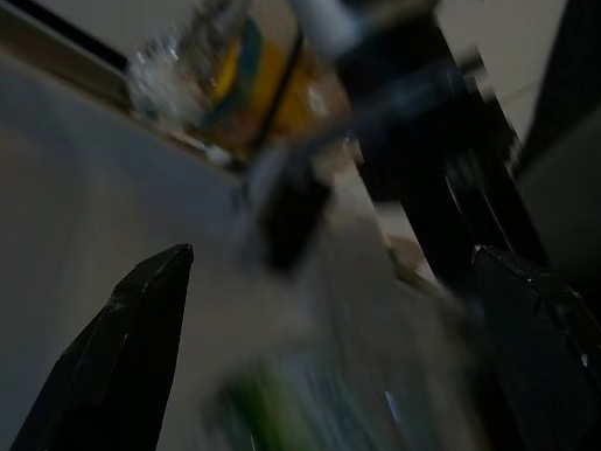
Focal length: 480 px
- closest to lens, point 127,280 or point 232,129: point 127,280
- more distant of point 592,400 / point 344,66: point 344,66
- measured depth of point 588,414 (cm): 7
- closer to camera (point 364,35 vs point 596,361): point 596,361
